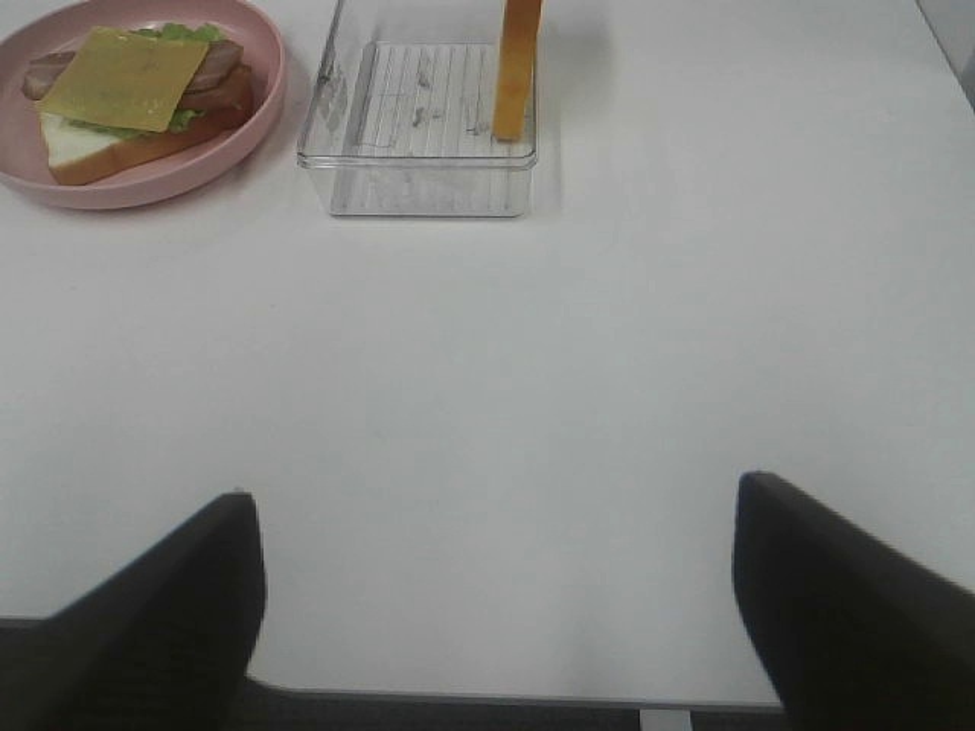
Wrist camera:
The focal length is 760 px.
the plate at (185, 171) from fingertips, gripper axes = Left: 167 mm, up: 5 mm, forward: 350 mm.
